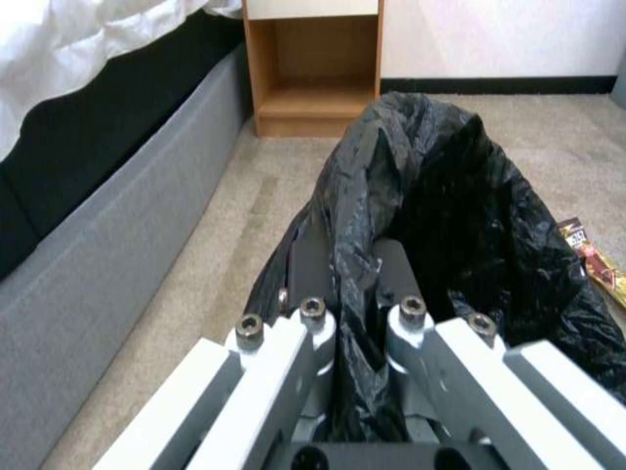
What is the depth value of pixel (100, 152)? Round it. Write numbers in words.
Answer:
Fifty-two centimetres.
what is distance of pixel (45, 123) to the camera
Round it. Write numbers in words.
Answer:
Forty-three centimetres.
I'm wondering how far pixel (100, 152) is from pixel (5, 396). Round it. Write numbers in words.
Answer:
Twenty-nine centimetres.
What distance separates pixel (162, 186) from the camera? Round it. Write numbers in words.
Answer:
Sixty-four centimetres.
